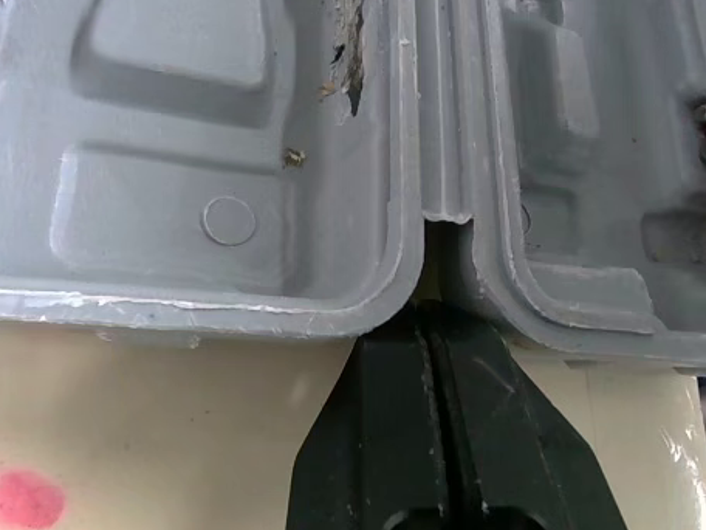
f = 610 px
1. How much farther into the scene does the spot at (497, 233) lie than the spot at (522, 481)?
23 millimetres
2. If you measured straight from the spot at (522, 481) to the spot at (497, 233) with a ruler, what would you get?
35 millimetres
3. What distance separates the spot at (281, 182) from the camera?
100 millimetres
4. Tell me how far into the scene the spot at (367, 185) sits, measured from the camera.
84 millimetres
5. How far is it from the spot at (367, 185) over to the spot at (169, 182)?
33 millimetres
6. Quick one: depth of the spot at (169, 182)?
95 millimetres
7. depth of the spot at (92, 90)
86 millimetres
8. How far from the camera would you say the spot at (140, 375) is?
90 millimetres
